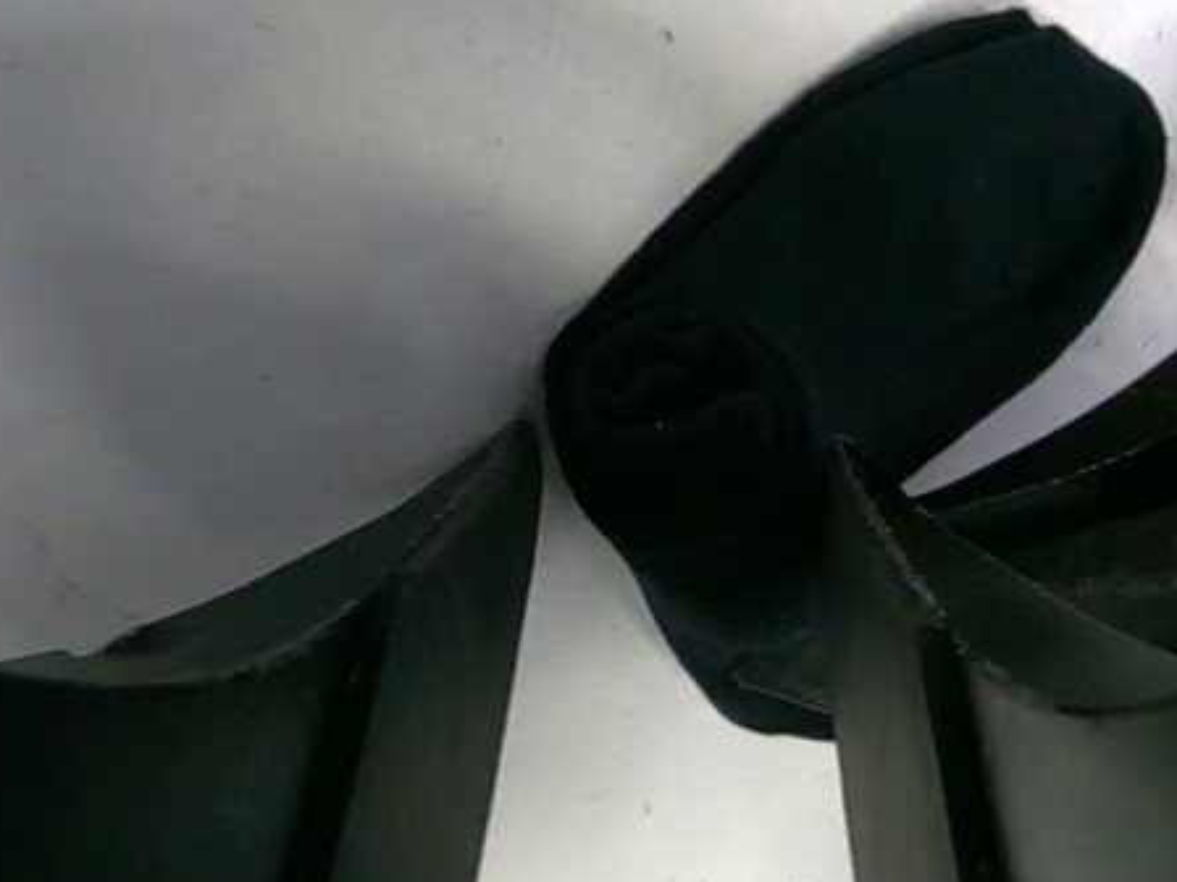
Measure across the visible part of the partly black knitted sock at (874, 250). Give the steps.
Real size ≈ 11.8 cm
Edge pixels: (649, 602), (1025, 17)
Apparent size = √((1025 - 649)² + (602 - 17)²) = 695 px
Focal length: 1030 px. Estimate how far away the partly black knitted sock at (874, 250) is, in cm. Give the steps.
Distance = focal length × real size / apparent size = 1030 × 11.8 / 695 = 17.5 cm
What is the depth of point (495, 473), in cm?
12.2
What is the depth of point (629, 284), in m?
0.149
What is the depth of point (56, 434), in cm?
10.8
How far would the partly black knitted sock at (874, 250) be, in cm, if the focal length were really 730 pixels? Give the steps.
Distance = focal length × real size / apparent size = 730 × 11.8 / 695 = 12.4 cm
